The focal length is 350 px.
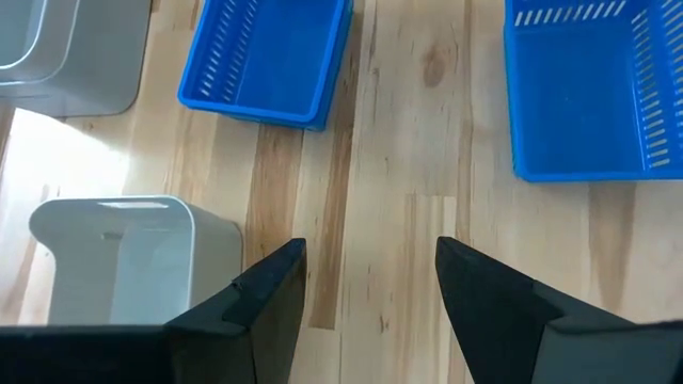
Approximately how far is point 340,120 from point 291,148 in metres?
0.050

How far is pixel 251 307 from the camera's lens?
0.206 feet

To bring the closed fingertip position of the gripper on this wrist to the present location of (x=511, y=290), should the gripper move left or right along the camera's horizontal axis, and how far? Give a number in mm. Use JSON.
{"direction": "right", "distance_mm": 24}

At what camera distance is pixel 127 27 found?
33.1 cm

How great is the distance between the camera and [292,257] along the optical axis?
89mm

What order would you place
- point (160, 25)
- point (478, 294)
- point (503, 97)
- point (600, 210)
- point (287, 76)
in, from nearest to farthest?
point (478, 294)
point (600, 210)
point (503, 97)
point (287, 76)
point (160, 25)

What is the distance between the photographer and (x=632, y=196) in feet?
0.801

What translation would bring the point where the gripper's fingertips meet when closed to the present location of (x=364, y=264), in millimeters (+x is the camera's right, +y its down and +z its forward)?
(6, 36, 164)

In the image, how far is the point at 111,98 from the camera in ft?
1.085

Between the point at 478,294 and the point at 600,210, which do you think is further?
the point at 600,210

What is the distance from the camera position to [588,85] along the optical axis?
26.4 cm

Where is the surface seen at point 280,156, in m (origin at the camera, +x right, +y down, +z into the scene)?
(-0.056, -0.034, 0.304)

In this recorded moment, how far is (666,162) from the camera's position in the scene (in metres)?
0.231

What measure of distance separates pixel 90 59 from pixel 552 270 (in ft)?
1.359

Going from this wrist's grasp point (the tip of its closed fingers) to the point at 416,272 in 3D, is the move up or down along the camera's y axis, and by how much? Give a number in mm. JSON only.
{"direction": "down", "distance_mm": 40}

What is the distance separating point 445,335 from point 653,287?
143 millimetres

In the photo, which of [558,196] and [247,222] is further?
[247,222]

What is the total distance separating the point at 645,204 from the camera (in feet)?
0.793

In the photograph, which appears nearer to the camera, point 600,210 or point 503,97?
point 600,210

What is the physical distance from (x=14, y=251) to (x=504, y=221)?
45.9cm

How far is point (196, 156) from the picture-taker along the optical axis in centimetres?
32.1

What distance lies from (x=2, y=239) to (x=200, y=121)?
24.0 cm

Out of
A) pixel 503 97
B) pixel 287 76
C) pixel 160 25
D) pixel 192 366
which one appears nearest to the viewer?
pixel 192 366

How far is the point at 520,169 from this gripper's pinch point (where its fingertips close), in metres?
0.158

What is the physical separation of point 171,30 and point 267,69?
4.91 inches

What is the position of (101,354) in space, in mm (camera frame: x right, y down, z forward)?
(-25, 16, 35)

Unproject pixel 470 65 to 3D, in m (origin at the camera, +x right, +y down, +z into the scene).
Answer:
(0.104, -0.107, 0.285)
